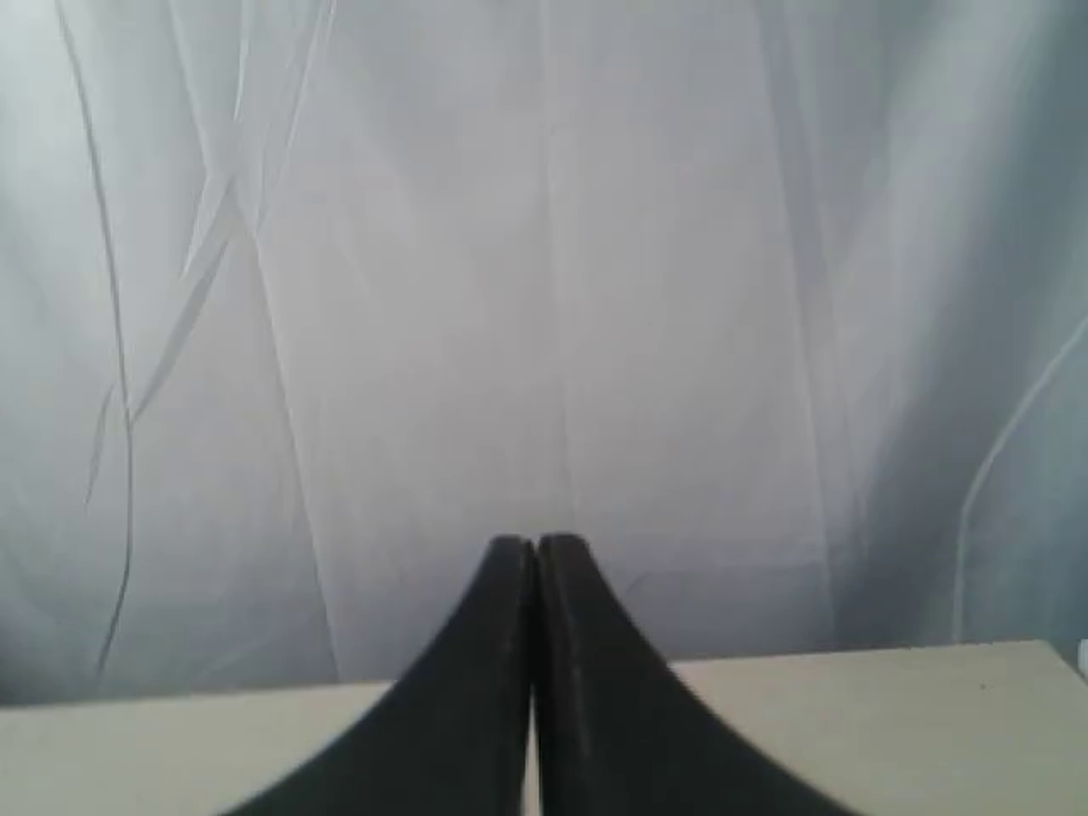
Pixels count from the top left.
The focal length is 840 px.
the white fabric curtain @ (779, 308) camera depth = 27.6 inches.
